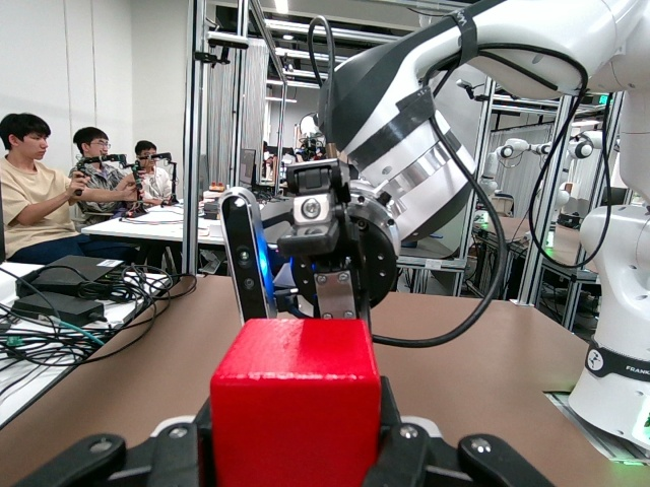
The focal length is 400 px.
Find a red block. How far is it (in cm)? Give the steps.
Pixel: (297, 386)
Endpoints: (211, 403), (380, 403)
Apparent size = 380 - 211 = 169 px
Real size ~ 4.6 cm
Depth = focal length * real size / apparent size = 400 * 4.6 / 169 = 10.9 cm
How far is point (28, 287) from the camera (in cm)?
105.7
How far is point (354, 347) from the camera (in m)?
0.125
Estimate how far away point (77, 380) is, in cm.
72.6
